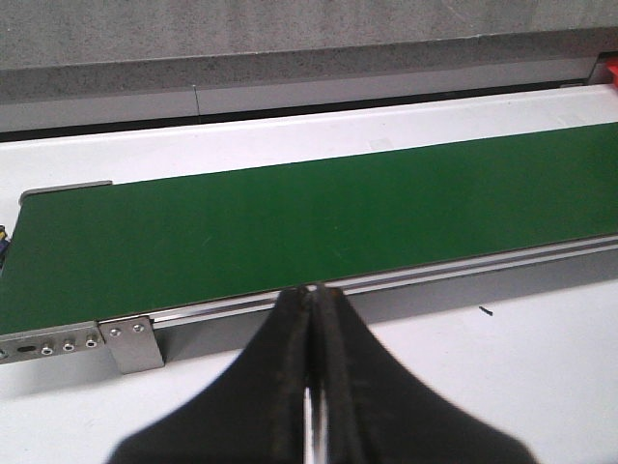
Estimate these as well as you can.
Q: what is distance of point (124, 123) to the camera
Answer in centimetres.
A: 62.3 cm
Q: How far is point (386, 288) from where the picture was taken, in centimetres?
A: 38.5 cm
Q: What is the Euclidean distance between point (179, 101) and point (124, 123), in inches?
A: 3.1 in
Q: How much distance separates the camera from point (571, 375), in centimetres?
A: 39.0 cm
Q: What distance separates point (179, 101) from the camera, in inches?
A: 24.3 in
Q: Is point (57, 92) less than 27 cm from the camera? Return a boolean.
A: false
